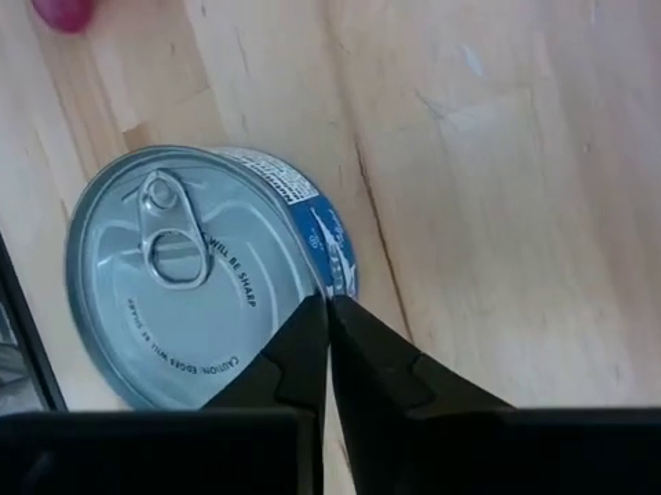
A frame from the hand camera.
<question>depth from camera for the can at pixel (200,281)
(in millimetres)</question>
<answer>115</answer>
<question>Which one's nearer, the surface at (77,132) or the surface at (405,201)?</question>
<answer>surface at (405,201)</answer>
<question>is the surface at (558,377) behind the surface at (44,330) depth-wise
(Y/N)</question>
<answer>N</answer>
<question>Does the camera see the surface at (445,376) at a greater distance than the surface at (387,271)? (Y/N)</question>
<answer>N</answer>
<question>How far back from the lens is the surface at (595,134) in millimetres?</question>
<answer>99</answer>
